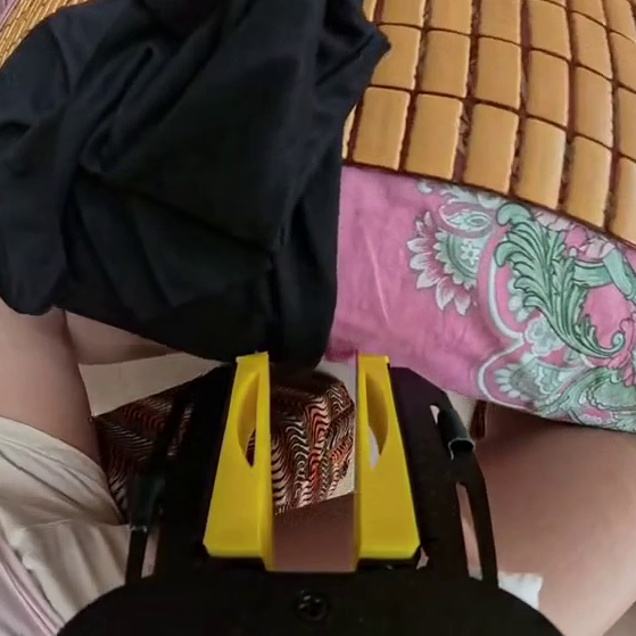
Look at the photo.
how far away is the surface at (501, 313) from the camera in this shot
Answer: Looks like 12.5 cm.
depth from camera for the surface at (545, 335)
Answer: That's 12.2 cm.
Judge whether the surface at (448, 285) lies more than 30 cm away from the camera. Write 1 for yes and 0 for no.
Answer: 0
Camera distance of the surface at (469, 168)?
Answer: Somewhere near 11.5 cm.
